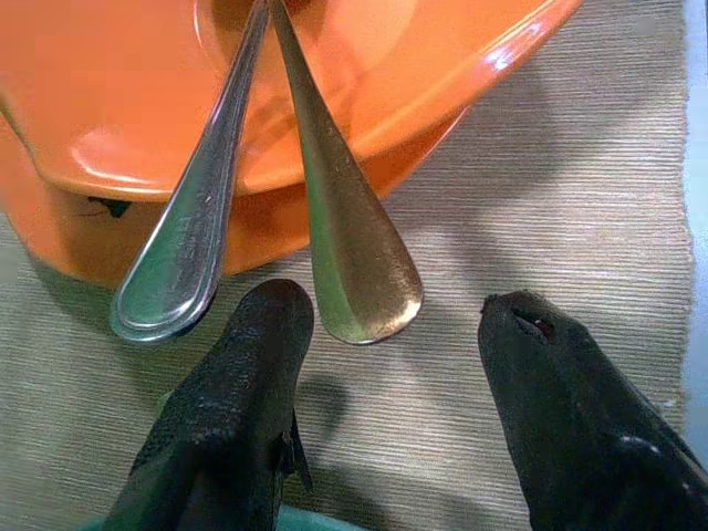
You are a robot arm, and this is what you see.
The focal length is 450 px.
Ranking the surface at x=637, y=271 and the surface at x=28, y=334 by distance from the camera, which comes out farther?

That's the surface at x=28, y=334.

Ranking the surface at x=345, y=285 and the surface at x=483, y=151 by distance from the camera, which comes out farther?

That's the surface at x=483, y=151.

what is distance between the surface at x=475, y=148 and the surface at x=345, y=285
A rough figure will do.

About 4 in, straight-line.

Depth reading at the surface at x=475, y=148? A rough figure will do.

Around 6 in.

